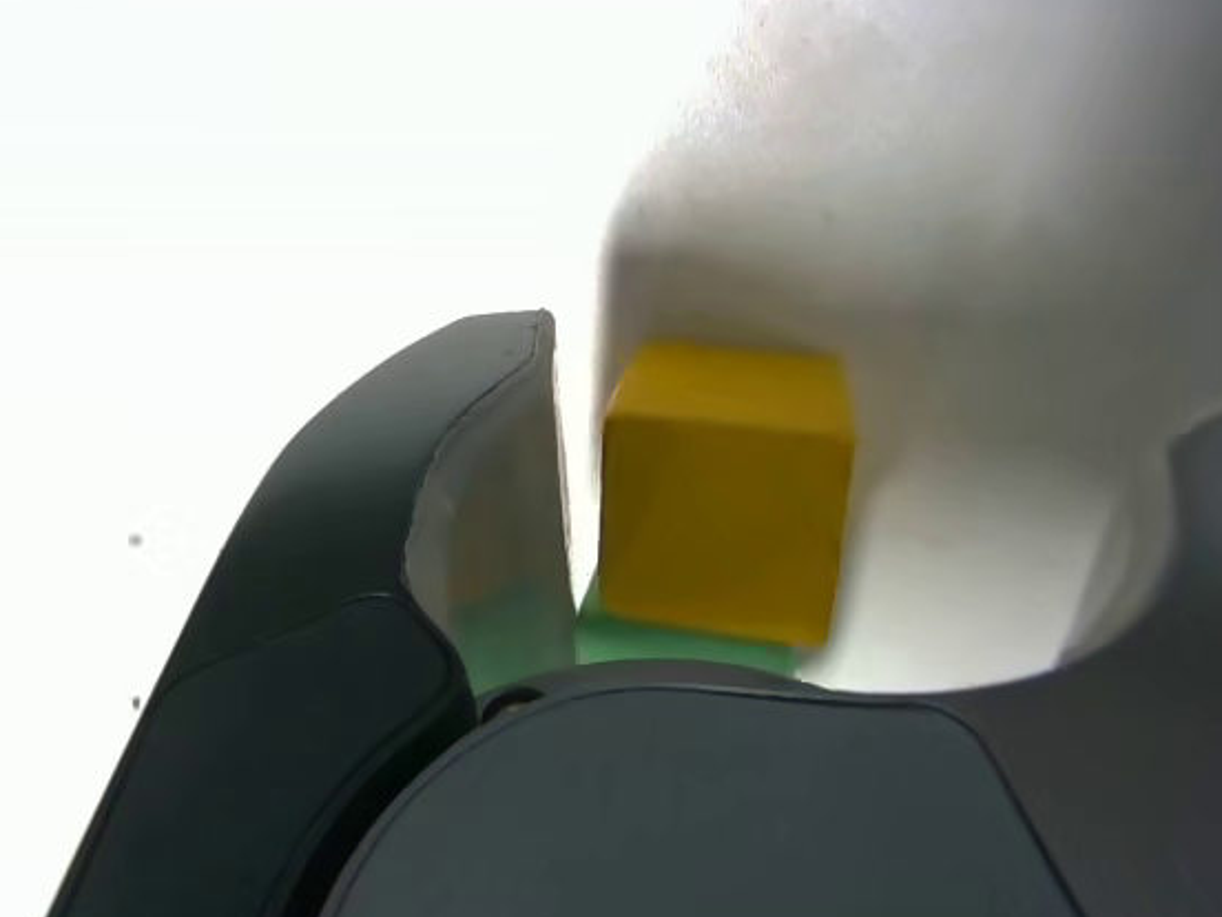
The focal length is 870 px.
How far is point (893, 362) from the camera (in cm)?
16.7
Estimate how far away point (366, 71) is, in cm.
17.3
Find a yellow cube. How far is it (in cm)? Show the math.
Location: (727, 444)
Edge pixels: (603, 476), (847, 505)
Size in pixels = sqrt((847 - 603)^2 + (505 - 476)^2) = 246 px
Real size ≈ 3.7 cm
Depth = focal length * real size / size in pixels = 870 * 3.7 / 246 = 13.1 cm
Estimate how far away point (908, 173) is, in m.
0.154
